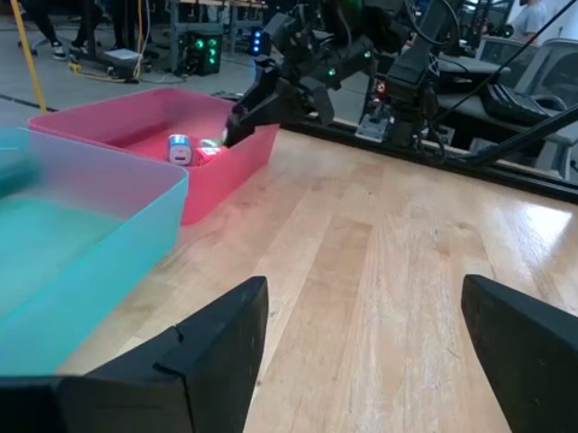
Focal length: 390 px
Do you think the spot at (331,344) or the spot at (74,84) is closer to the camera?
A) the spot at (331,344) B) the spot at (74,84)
A) the spot at (331,344)
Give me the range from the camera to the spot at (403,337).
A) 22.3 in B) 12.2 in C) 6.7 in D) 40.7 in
B) 12.2 in
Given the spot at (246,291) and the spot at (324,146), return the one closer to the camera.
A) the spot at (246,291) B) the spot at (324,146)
A) the spot at (246,291)
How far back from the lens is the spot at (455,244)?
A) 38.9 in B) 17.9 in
B) 17.9 in
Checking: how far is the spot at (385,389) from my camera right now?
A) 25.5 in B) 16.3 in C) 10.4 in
C) 10.4 in
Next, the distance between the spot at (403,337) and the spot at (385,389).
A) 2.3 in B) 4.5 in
A) 2.3 in
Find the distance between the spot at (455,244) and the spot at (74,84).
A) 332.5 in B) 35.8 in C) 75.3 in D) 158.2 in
D) 158.2 in
